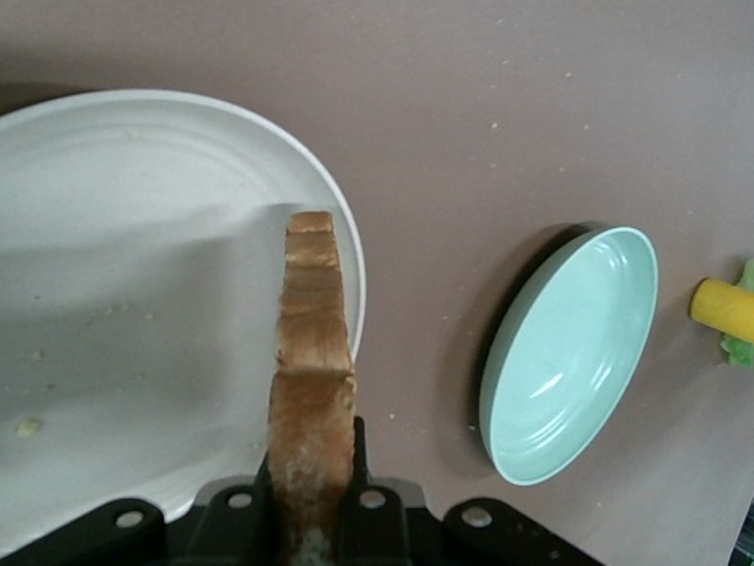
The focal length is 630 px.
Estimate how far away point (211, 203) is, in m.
0.246
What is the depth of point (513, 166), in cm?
37.4
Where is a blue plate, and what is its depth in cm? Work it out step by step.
Position in the image: (569, 341)
Edge pixels: (503, 476), (627, 228)
Size in pixels = sqrt((627 - 503)^2 + (476 - 228)^2) = 277 px
Actual size: about 19.8 cm
Distance from the camera = focal length * actual size / size in pixels = 630 * 19.8 / 277 = 45.0 cm
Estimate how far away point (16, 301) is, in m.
0.208
